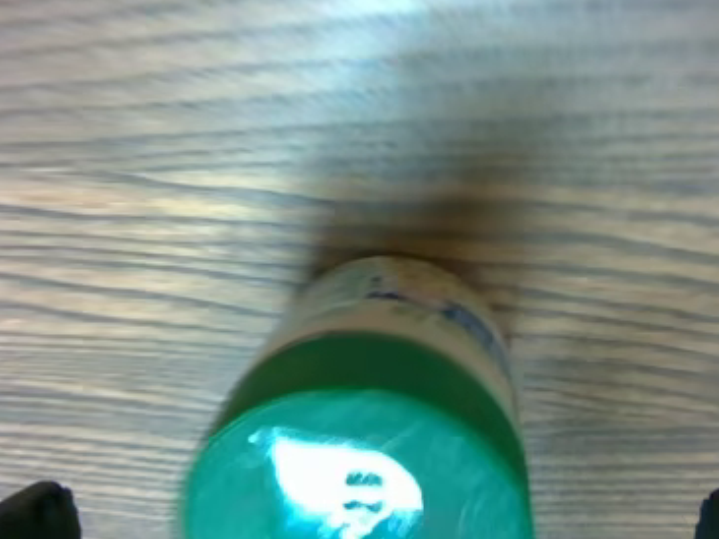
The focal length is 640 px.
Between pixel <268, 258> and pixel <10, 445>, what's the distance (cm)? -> 11.7 centimeters.
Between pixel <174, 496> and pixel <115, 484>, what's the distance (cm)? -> 2.1 centimeters.
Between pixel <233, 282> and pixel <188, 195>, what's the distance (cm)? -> 2.8 centimeters.
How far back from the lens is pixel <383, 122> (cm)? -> 17.4 centimeters.
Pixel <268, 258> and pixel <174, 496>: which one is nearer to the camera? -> Pixel <268, 258>.
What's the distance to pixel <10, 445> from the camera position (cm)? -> 22.1 centimeters.
